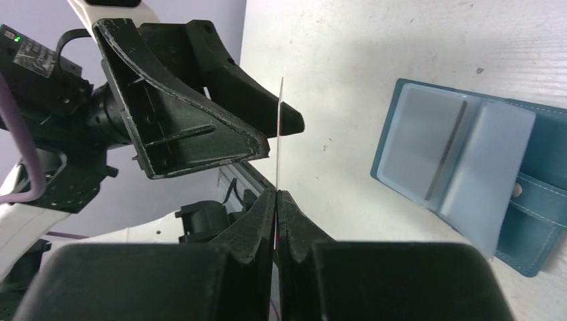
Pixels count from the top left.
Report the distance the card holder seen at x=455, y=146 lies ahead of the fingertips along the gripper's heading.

68 millimeters forward.

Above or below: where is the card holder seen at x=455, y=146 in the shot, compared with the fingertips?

Above.

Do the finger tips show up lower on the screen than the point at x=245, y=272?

Nope.

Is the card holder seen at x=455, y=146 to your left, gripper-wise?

Nope.

